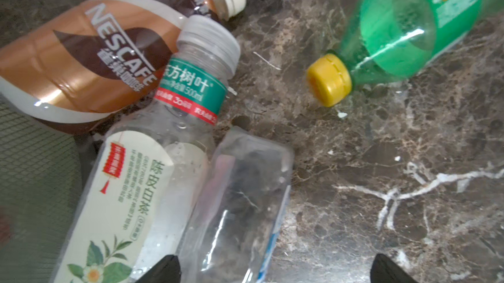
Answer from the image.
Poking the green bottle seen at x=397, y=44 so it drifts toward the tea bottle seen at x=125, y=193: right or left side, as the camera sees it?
Right
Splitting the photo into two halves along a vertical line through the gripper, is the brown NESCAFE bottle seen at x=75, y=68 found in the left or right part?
Left
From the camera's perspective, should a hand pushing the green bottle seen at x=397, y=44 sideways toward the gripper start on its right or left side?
Right
